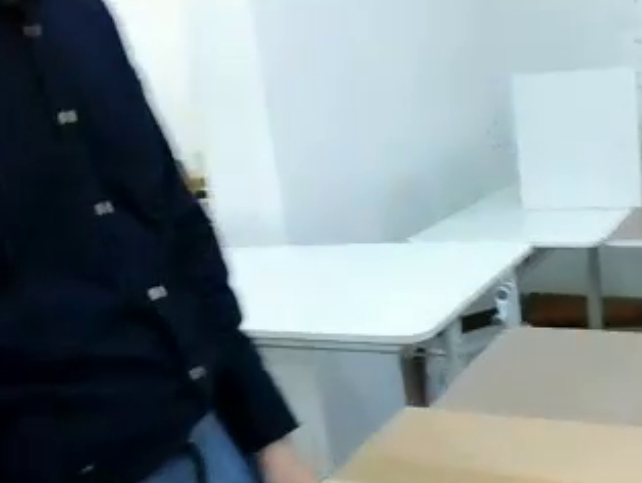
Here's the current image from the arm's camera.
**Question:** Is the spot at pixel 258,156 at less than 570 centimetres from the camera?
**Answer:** Yes.

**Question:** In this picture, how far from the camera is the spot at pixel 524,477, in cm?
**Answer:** Roughly 49.0 centimetres from the viewpoint.

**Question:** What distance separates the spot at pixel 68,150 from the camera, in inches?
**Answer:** Depth: 23.1 inches.

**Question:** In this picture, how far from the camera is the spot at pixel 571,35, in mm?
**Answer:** I'd estimate 3136 millimetres.

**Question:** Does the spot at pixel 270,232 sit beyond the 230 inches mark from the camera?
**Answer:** No.

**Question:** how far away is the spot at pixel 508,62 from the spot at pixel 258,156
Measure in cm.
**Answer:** 157.2 centimetres or so.

